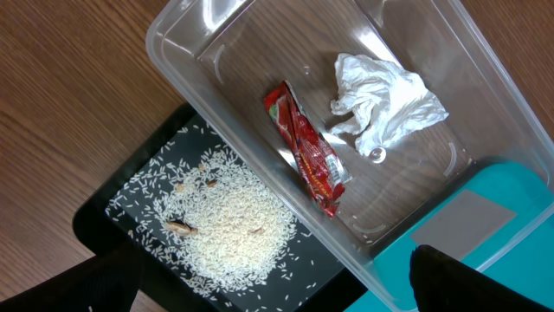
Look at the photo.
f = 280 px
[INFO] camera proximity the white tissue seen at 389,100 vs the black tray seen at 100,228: white tissue
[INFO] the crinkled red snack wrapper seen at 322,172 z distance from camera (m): 0.290
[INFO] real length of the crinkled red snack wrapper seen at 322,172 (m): 0.131
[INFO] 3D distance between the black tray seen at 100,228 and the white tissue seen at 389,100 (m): 0.319
